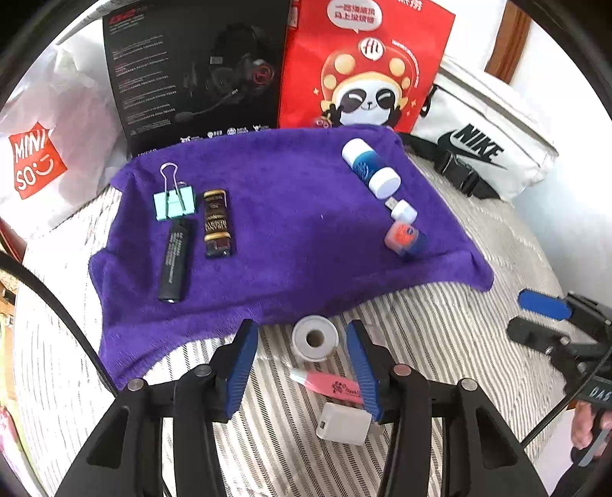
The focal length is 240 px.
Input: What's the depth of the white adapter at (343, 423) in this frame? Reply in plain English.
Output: Depth: 123 mm.
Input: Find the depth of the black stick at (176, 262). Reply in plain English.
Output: I'd say 173 mm.
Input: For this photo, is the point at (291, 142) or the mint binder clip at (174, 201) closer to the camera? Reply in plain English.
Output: The mint binder clip at (174, 201) is closest.
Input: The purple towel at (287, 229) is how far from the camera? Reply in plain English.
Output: Looks like 215 mm.
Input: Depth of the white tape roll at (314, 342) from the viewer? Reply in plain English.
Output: Depth: 150 mm.
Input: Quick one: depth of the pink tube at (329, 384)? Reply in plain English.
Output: Close to 148 mm.
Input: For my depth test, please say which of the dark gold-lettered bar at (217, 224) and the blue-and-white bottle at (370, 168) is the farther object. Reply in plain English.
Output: The blue-and-white bottle is further away.
